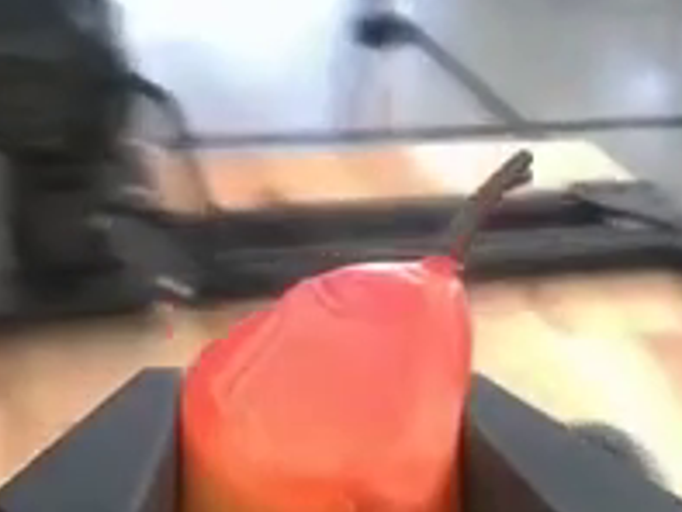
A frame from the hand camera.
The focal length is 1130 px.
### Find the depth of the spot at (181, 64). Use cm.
339.9 cm

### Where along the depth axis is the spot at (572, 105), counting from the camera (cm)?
341.2 cm

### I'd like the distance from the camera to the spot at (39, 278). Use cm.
57.9 cm

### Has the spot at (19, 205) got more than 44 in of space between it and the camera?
No

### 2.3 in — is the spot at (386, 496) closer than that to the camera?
No

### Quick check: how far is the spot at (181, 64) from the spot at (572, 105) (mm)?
1179 mm

